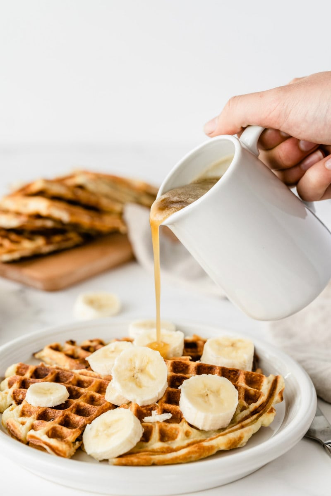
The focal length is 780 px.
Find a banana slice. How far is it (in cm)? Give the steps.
Location: (140, 375)
Endpoints: (128, 349), (153, 402)
Span in the image = sqrt((153 - 128)**2 + (402 - 349)**2) = 59 px
True span ~ 3.4 cm
Distance = focal length * true span / span in the image = 780 * 3.4 / 59 = 44.9 cm
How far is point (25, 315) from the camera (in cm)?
66.8
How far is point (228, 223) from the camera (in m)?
0.434
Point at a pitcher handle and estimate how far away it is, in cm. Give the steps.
Location: (252, 147)
Endpoints: (245, 129), (315, 213)
Span in the image = sqrt((315 - 245)**2 + (213 - 129)**2) = 109 px
True span ~ 6.5 cm
Distance = focal length * true span / span in the image = 780 * 6.5 / 109 = 46.5 cm
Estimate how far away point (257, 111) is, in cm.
47.9
